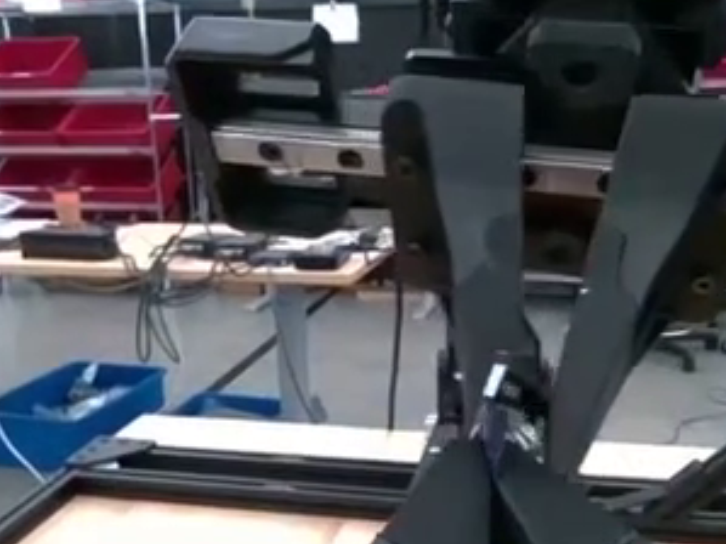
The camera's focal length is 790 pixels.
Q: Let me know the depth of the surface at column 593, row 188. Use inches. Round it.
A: approximately 7 inches
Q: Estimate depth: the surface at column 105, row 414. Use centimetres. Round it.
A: approximately 266 centimetres
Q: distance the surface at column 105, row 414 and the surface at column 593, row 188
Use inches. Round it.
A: approximately 106 inches
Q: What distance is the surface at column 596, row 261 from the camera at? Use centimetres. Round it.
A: approximately 14 centimetres
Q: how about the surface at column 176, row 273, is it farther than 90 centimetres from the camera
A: yes
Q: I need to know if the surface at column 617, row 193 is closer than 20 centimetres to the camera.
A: yes
